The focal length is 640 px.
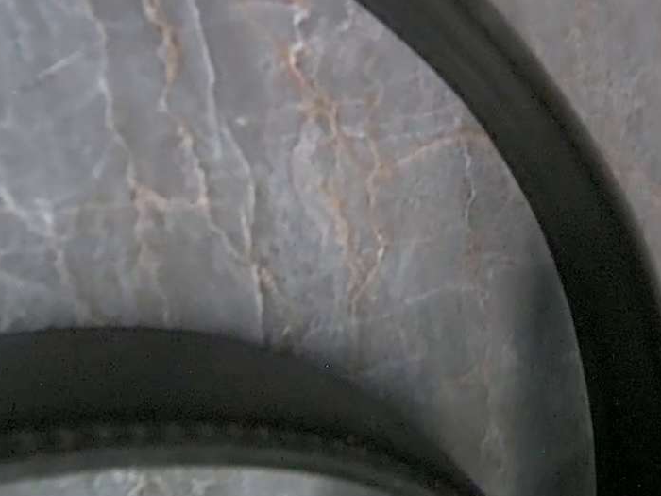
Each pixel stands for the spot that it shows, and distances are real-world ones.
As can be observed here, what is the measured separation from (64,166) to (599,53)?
0.285 ft

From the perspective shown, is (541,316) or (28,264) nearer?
(28,264)

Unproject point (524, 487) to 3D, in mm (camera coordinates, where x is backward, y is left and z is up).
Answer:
(-128, -40, -46)

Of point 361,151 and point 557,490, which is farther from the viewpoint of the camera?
point 557,490

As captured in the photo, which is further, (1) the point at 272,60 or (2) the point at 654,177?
(2) the point at 654,177

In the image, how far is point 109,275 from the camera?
10.0 centimetres

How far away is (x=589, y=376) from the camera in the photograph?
127 millimetres

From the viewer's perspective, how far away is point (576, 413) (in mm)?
129

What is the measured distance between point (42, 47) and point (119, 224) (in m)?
0.02

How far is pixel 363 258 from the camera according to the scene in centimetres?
10.8

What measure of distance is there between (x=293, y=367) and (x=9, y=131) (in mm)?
48

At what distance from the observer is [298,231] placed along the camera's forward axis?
0.342 ft

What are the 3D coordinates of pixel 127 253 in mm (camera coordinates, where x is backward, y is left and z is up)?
(-100, 26, 0)

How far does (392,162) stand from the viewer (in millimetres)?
105

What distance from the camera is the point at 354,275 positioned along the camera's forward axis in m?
0.11

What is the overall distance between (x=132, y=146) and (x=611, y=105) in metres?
0.08

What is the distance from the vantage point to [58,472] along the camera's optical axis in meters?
0.09

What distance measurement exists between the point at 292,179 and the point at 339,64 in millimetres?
18

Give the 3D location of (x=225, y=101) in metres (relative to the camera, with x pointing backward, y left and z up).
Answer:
(-0.097, 0.014, 0.020)

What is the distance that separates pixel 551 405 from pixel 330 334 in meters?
0.05

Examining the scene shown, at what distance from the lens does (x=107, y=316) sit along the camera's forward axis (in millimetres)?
102
